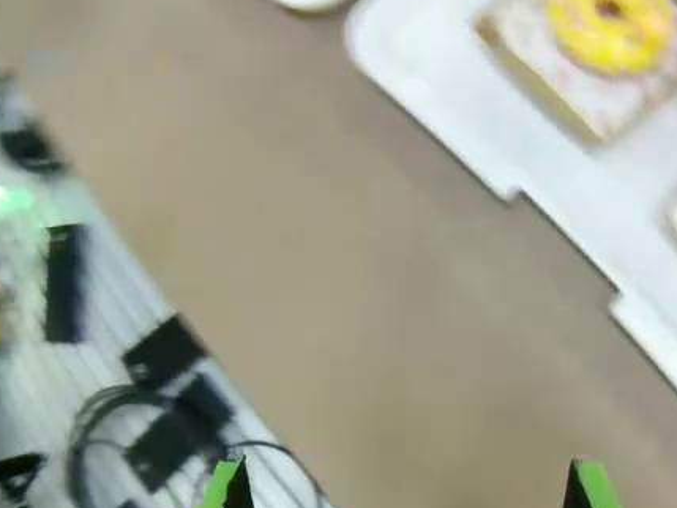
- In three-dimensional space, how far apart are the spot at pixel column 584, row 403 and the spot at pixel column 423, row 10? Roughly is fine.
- 32 centimetres
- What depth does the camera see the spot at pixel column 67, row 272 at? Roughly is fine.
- 67 centimetres
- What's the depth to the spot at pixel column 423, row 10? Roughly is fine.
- 42 centimetres
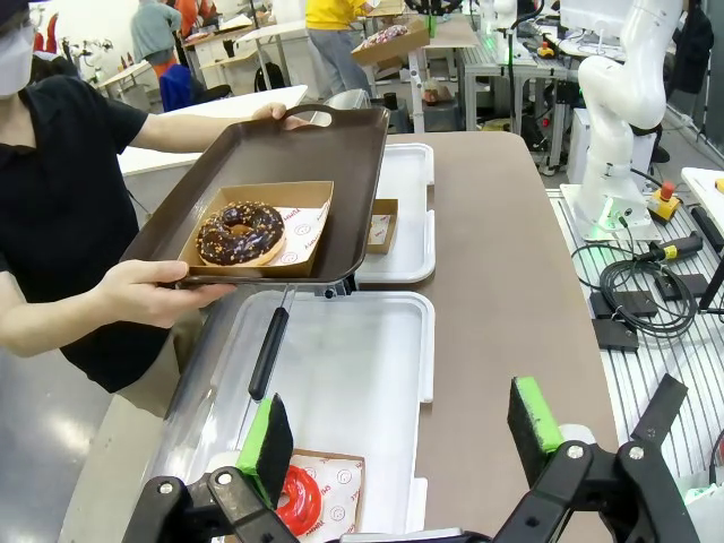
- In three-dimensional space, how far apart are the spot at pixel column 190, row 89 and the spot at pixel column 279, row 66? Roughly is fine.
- 83 centimetres
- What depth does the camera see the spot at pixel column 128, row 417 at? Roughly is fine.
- 155 centimetres
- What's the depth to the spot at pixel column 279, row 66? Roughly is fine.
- 281 centimetres
